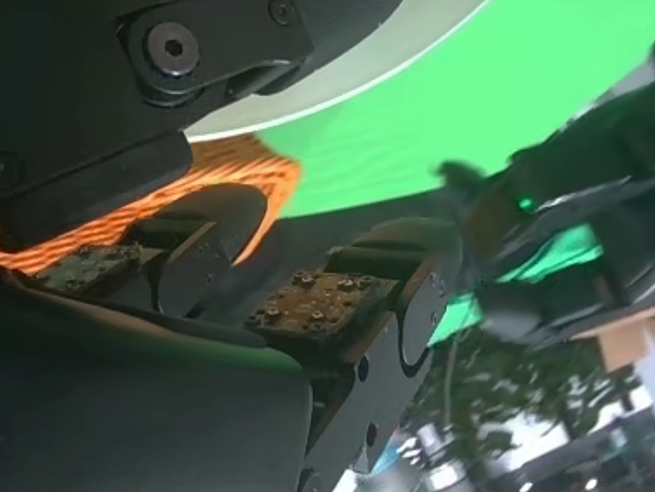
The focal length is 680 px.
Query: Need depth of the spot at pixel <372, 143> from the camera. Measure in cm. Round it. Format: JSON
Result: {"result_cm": 60}
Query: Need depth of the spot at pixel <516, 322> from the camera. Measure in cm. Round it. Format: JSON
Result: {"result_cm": 29}
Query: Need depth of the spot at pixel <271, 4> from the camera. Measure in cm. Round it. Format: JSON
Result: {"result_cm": 9}
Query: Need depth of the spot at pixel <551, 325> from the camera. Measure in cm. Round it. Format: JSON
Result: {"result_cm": 29}
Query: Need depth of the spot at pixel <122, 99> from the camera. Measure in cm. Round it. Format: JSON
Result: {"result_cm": 8}
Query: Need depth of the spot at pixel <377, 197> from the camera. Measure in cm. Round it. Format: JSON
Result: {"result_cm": 75}
